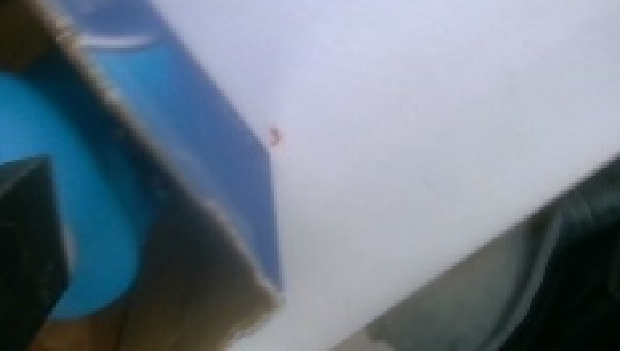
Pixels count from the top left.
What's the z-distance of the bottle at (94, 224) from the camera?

0.173 m

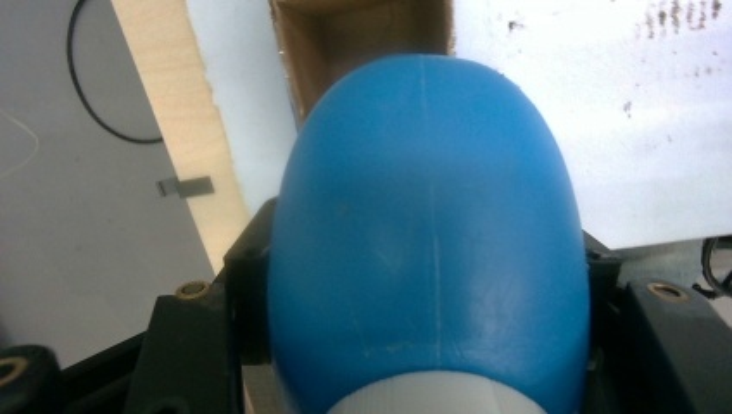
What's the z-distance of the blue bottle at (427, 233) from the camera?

0.063 m

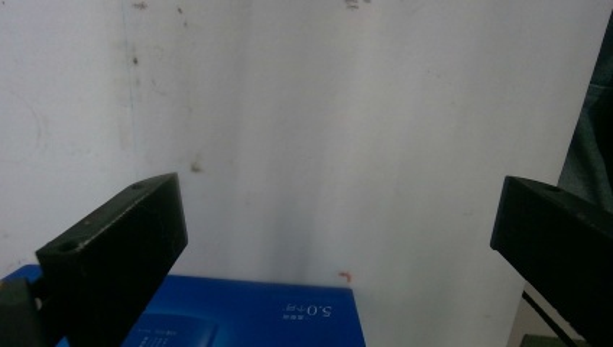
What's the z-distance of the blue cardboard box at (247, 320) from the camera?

0.200 m

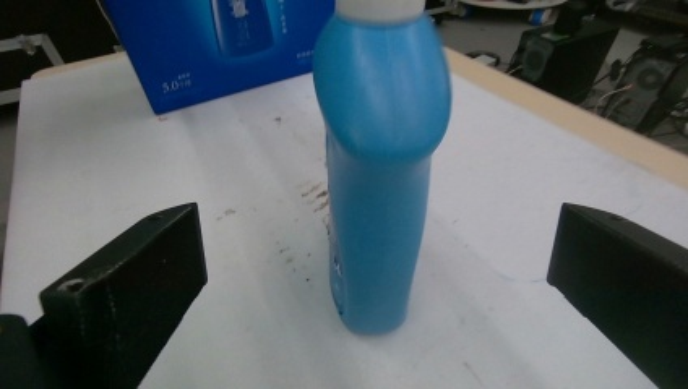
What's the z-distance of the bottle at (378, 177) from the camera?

0.133 m

